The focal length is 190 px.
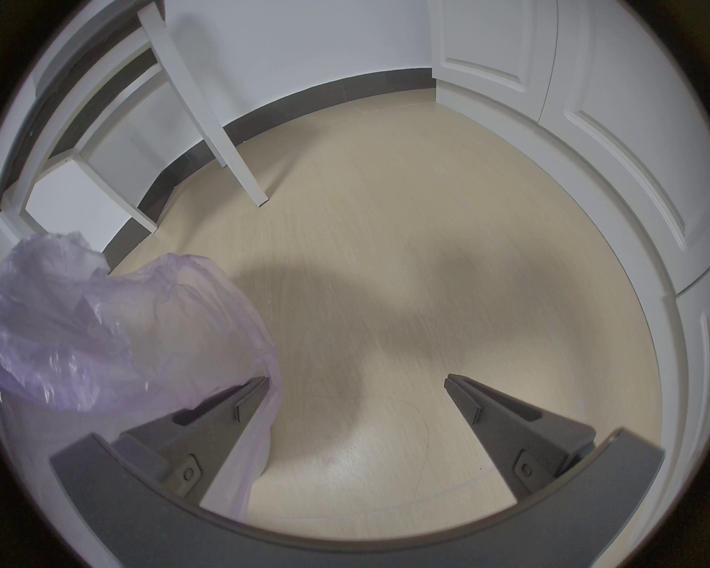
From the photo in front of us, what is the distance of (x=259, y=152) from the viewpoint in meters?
0.48

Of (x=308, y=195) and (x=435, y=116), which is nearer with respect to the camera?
(x=308, y=195)

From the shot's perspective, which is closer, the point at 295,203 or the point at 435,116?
the point at 295,203

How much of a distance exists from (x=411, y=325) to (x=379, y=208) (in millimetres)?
179

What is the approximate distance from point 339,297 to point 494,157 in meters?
0.42

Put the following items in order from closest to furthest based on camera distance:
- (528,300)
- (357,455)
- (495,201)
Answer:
(357,455) → (528,300) → (495,201)

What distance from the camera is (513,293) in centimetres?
18.8

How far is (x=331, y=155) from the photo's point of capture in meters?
0.38

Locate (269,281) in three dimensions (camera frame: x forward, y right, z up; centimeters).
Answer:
(25.6, -12.0, 0.5)

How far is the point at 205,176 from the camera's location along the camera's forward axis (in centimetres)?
50.7

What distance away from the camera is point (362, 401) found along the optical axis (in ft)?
0.57

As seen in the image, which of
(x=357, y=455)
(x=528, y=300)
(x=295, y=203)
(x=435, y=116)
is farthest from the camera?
(x=435, y=116)

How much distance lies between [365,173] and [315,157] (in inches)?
6.09

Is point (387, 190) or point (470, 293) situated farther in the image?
point (387, 190)

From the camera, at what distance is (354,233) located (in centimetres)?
26.4

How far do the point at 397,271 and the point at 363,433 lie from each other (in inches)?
7.17

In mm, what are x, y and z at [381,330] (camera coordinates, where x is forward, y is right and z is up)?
(201, 29, -49)

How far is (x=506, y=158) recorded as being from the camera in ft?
0.96

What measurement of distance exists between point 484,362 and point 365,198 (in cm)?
27.9

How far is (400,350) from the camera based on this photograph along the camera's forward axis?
189mm

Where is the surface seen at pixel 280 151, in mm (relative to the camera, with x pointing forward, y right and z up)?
(443, -203, 368)

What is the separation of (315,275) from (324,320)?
62mm

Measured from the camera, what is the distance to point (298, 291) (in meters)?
0.24
